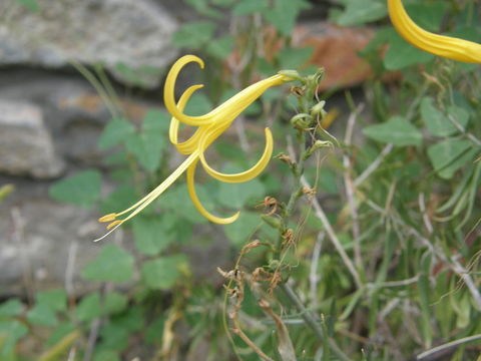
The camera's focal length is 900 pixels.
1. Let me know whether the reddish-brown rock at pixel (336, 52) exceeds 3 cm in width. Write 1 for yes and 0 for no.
1
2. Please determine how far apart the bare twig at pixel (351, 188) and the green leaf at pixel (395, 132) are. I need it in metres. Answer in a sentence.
The Euclidean distance from the bare twig at pixel (351, 188) to the green leaf at pixel (395, 132) measures 0.031 m.
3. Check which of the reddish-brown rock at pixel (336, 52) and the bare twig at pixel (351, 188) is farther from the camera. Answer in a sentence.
Looking at the reddish-brown rock at pixel (336, 52) and the bare twig at pixel (351, 188), the one further back is the reddish-brown rock.
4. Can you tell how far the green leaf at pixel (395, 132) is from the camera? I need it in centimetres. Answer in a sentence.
From where the picture was taken, the green leaf at pixel (395, 132) is about 32.9 cm away.
